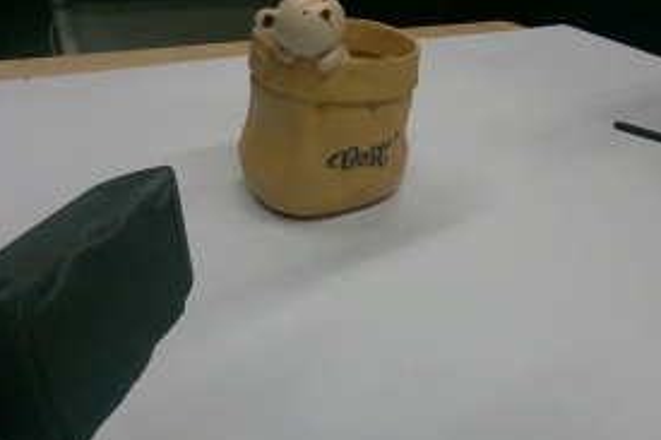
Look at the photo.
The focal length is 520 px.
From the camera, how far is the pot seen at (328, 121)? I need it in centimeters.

Roughly 22.2 cm

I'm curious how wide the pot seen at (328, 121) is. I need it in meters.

Roughly 0.073 m

